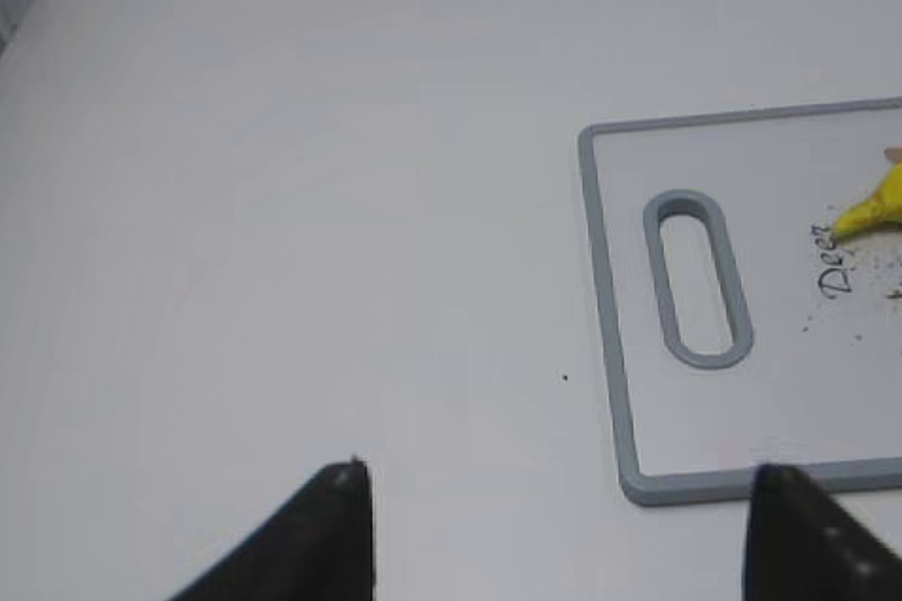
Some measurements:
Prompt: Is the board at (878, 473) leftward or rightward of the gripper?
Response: right

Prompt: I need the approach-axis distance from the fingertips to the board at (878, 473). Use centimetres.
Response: ~22.1 cm

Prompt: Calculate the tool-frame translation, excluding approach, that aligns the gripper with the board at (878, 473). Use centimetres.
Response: right 13.0 cm; down 12.7 cm

